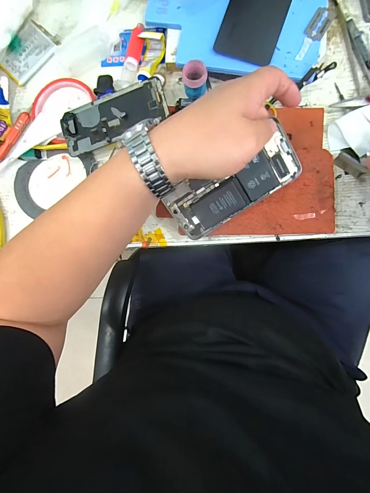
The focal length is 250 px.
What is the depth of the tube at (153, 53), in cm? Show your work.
Edge pixels: (150, 31), (148, 79)
Real size ~ 6.3 cm
Size in pixels = sqrt((150 - 148)**2 + (79 - 31)**2) = 48 px
Distance from the camera = focal length * real size / size in pixels = 250 * 6.3 / 48 = 32.8 cm
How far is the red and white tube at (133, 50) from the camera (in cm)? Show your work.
Edge pixels: (140, 23), (130, 71)
Real size ~ 6.5 cm
Size in pixels = sqrt((140 - 130)**2 + (71 - 23)**2) = 49 px
Distance from the camera = focal length * real size / size in pixels = 250 * 6.5 / 49 = 33.2 cm
